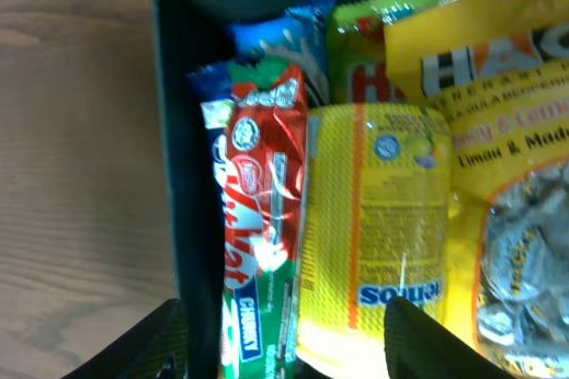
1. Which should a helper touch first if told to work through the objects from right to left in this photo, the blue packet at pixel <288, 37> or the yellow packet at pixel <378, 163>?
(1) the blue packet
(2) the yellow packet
(2) the yellow packet
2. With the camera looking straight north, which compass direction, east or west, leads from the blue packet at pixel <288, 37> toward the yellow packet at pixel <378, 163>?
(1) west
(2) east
(2) east
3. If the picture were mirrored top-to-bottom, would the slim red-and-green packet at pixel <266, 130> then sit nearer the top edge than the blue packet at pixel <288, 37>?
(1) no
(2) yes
(2) yes
